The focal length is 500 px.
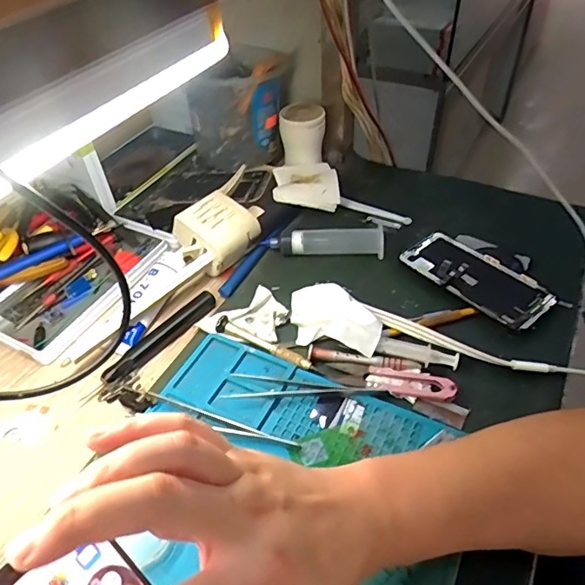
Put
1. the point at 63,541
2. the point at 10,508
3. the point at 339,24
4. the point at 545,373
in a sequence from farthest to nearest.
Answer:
the point at 339,24, the point at 545,373, the point at 10,508, the point at 63,541

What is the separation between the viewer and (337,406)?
1.298ft

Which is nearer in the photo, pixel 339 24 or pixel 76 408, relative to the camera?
pixel 76 408

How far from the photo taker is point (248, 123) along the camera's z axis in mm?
588

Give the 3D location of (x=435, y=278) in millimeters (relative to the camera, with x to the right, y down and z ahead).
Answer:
(137, -13, 478)

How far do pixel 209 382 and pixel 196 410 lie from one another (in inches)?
1.30

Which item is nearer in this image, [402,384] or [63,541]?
[63,541]

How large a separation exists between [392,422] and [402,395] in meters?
0.03

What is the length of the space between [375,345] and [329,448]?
0.10 meters

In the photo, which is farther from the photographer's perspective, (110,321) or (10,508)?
(110,321)

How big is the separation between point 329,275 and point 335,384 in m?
0.13

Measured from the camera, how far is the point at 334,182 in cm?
56.7

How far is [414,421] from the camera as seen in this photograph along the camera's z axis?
37.9 cm

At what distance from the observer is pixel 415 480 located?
27.4 cm

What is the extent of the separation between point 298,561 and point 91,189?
1.551ft

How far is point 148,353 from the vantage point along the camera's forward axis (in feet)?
1.46

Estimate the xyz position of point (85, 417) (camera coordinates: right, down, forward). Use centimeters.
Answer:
(-17.0, 10.3, 40.7)

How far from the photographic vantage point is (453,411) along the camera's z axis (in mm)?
385

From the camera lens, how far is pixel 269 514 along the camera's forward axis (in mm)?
219

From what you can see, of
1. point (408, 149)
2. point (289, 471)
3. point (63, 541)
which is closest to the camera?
point (63, 541)

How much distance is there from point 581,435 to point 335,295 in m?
0.23

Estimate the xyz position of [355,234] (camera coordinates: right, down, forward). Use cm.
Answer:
(6.5, -6.0, 51.5)

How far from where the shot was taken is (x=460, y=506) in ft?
0.89
